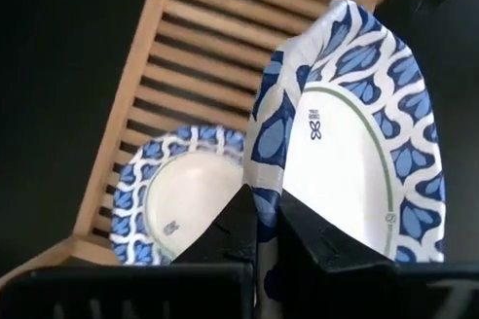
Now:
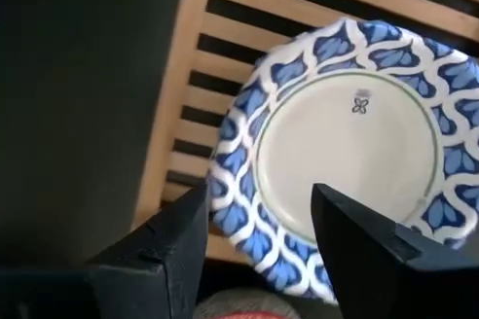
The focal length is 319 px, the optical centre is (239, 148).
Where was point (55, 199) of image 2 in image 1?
[34, 217]
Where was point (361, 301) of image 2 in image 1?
on the gripper
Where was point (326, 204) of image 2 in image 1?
on the gripper
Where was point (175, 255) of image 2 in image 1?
on the gripper
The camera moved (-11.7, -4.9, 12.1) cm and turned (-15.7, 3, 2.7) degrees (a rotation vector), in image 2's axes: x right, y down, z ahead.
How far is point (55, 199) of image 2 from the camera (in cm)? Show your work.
In image 1: (34, 217)
Lens distortion: small
Without the rotation = (34, 217) rotated by (15.7, -3, -2.7) degrees = (17, 139)
Parallax in y = 139 - 199 = -60 px
Pixels from centre = 139 - 148 = -9 px
Depth = (focal length · move down - pixels from centre · move ahead) / parallax = (319 · (-4.9) - (-9) · 12.1) / (-60) = (-1563.1 - (-108.9)) / (-60) = -1454.2 / (-60) = 24.2 cm
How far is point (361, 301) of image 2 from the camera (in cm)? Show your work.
In image 1: it moves with the camera, so can't triangulate
Estimated depth ≈ 7.4 cm
